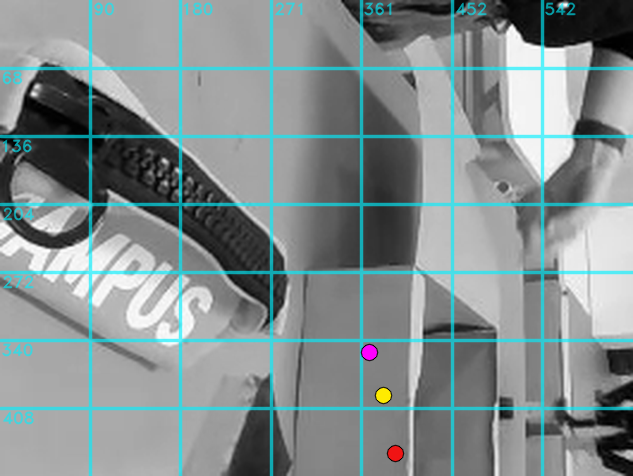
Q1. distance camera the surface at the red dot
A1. about 58 centimetres

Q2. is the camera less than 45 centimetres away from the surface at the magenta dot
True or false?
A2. false

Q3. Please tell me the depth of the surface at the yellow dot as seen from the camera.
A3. about 59 centimetres

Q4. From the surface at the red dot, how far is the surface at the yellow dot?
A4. about 4 centimetres

